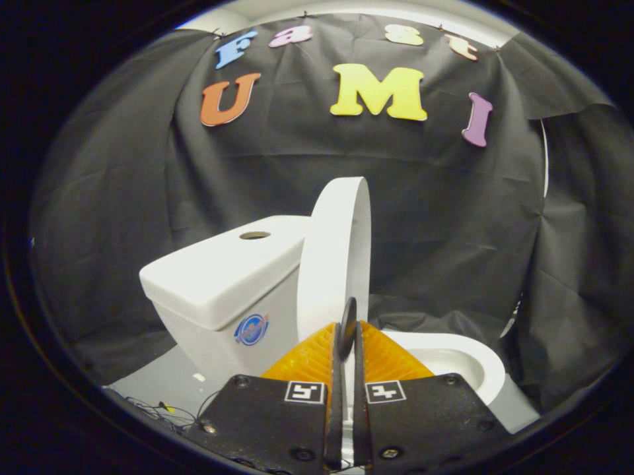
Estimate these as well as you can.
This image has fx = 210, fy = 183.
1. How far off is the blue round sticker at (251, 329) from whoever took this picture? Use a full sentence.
The blue round sticker at (251, 329) lies at roughly 19.7 cm from the camera.
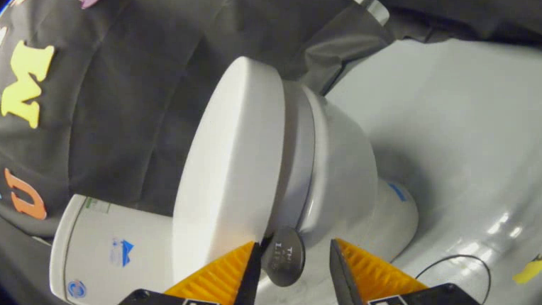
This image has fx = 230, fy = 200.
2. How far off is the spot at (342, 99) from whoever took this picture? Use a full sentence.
The spot at (342, 99) lies at roughly 83.7 cm from the camera.
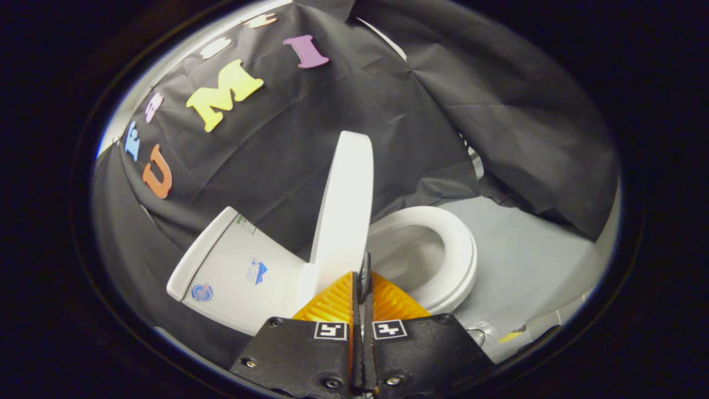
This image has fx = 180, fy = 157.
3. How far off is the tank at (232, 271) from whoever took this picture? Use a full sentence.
The tank at (232, 271) lies at roughly 30.2 cm from the camera.
